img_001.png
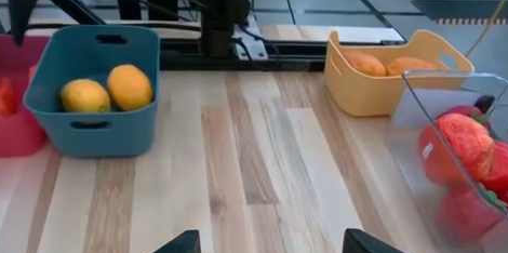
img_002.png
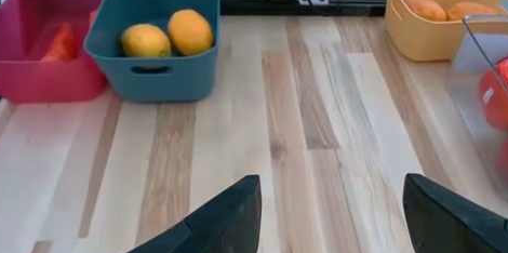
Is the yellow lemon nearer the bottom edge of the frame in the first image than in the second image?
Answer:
Yes
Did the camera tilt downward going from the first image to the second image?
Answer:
Yes
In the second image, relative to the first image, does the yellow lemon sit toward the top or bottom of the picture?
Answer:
Top
